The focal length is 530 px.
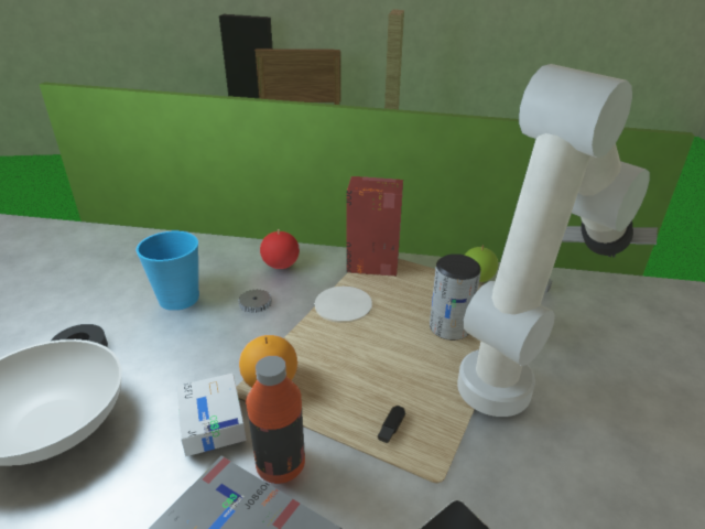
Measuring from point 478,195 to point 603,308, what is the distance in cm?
43.4

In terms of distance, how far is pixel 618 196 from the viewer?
56.9 centimetres

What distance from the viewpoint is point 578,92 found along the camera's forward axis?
1.629 feet

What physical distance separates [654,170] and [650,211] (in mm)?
101

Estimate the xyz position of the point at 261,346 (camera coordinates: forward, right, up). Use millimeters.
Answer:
(690, -117, -106)

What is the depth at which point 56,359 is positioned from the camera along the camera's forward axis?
726mm

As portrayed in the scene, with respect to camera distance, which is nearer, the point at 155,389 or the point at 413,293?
the point at 155,389

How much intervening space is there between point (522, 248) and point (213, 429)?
16.34 inches

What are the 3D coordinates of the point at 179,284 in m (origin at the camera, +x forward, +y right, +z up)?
(0.840, -0.269, -0.032)

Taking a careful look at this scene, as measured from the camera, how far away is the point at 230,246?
3.410 ft

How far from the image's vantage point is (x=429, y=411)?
687 mm

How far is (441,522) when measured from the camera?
0.55m

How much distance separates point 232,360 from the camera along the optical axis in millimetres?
772

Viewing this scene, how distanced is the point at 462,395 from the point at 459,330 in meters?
0.12

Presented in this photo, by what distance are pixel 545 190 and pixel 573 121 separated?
3.04 inches

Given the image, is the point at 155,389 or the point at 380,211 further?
the point at 380,211

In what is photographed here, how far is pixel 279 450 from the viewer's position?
0.57 m

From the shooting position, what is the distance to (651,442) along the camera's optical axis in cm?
64.5

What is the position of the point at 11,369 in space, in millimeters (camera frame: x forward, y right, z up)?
(703, -434, -135)

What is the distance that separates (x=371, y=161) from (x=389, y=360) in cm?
58.9
